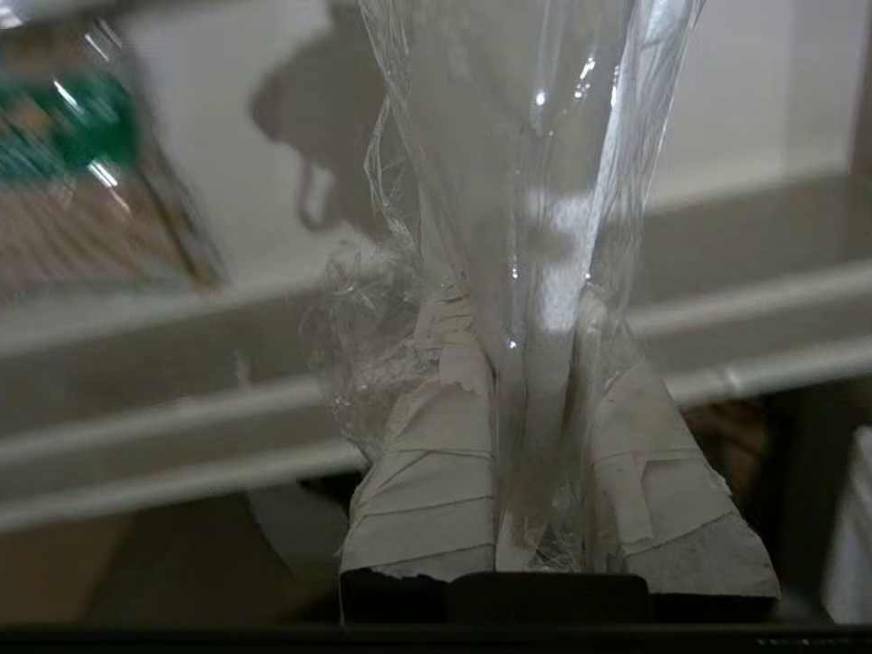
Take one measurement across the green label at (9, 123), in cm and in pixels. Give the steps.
True size ≈ 6.3 cm
Endpoints: (6, 86), (16, 181)
Size in pixels = √((16 − 6)² + (181 − 86)²) = 96 px
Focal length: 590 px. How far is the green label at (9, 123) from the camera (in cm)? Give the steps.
Depth = focal length × true size / size in pixels = 590 × 6.3 / 96 = 38.7 cm
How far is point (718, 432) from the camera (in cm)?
111.0
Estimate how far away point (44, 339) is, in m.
0.556
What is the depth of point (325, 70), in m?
0.409
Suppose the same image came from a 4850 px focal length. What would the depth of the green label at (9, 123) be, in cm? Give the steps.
Depth = focal length × true size / size in pixels = 4850 × 6.3 / 96 = 318.3 cm
